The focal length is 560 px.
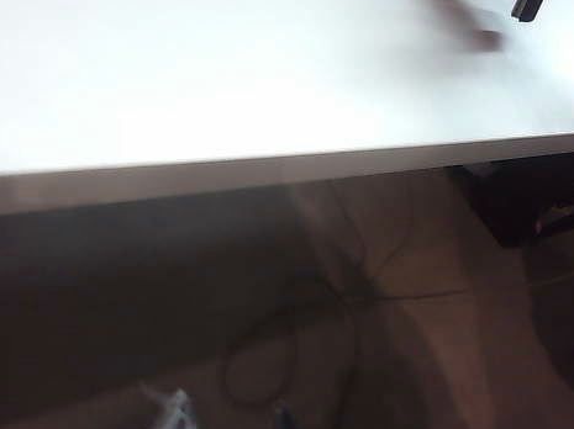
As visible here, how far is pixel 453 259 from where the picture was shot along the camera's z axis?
4.575 feet

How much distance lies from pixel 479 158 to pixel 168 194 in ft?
0.692

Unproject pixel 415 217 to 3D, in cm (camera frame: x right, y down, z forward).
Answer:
(32.3, 0.8, 140.9)

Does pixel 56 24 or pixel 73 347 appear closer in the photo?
pixel 56 24

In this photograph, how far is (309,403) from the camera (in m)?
1.015

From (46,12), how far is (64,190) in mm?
75

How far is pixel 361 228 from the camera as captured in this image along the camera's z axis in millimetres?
1303

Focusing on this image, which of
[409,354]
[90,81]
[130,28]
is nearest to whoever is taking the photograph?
[90,81]

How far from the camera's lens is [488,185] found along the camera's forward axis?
1489 millimetres

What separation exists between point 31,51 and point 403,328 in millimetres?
1100

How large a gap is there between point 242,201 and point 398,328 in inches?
16.78

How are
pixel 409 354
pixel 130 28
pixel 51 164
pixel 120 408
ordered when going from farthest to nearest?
1. pixel 409 354
2. pixel 120 408
3. pixel 130 28
4. pixel 51 164

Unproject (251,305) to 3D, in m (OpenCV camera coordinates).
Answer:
(-0.067, 0.171, 1.060)

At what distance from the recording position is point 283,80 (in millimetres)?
267

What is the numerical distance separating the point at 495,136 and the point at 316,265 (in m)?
0.862

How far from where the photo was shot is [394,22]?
35.2cm

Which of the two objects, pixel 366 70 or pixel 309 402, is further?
pixel 309 402

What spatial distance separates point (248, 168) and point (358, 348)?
3.113 feet

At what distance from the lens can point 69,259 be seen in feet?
3.092

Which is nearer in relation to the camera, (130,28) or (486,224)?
(130,28)

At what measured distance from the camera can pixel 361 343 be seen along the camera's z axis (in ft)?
3.724

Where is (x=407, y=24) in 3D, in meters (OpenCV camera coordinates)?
(0.078, -0.123, 0.359)

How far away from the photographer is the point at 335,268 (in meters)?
1.204
